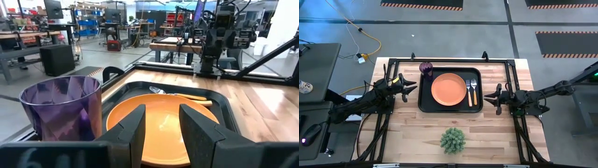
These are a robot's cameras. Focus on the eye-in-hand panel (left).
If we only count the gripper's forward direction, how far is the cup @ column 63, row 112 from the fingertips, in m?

Roughly 0.043m.

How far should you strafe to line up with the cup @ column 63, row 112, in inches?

Left by 4.0in.

